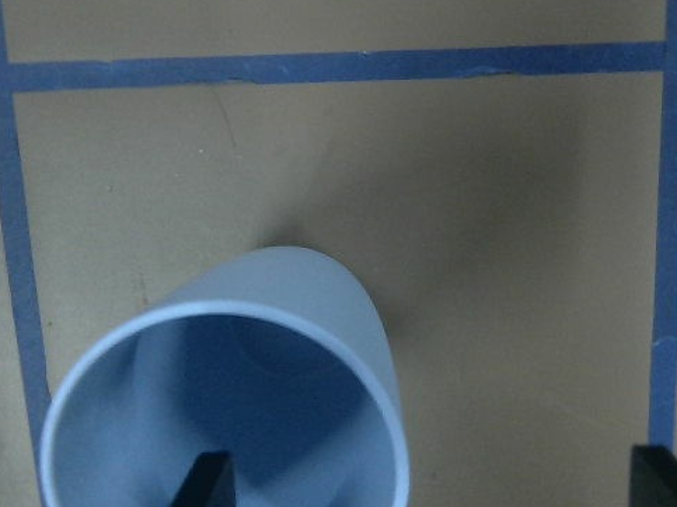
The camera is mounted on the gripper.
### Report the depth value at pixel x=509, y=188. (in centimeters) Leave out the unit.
22.6

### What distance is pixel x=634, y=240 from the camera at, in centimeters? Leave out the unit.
22.6

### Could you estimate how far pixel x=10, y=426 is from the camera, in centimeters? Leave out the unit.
26.3

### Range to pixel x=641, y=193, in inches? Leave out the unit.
8.8

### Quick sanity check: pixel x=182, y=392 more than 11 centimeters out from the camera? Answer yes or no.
Yes.

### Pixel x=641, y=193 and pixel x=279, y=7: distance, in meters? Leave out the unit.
0.141

